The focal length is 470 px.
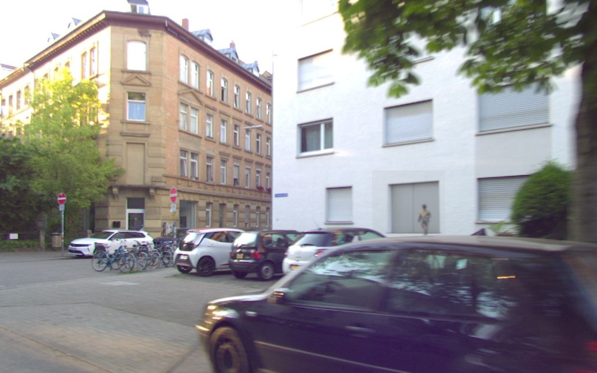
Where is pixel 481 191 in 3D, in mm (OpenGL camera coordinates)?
(5838, -161, -14928)

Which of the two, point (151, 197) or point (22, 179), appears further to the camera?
point (151, 197)

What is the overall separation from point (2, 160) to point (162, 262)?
45.2 feet

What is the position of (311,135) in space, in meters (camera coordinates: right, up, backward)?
(0.57, 2.09, -20.39)

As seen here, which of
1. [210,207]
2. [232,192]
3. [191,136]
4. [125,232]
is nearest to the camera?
[125,232]

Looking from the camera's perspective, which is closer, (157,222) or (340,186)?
(340,186)

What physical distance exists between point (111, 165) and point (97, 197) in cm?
237

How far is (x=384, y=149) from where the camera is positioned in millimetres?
17374

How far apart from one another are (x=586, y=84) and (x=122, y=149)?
103ft

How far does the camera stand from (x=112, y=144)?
3205cm

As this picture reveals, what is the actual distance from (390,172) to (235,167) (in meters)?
26.6

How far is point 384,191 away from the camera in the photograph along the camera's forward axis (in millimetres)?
17309

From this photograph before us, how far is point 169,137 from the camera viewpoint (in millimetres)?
33609

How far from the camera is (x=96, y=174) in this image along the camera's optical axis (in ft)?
92.3

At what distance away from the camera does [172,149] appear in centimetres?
3386

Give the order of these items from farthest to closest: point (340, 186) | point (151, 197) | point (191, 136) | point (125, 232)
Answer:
1. point (191, 136)
2. point (151, 197)
3. point (125, 232)
4. point (340, 186)

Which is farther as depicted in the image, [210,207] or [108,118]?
[210,207]

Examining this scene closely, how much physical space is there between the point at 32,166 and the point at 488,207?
23.6 m

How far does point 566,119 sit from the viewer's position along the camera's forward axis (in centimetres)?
1335

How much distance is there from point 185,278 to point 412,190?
8.21 meters

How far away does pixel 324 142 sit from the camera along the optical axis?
19672mm

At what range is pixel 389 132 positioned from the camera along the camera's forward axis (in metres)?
17.4

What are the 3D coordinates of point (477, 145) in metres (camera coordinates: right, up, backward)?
(5.70, 1.26, -15.01)
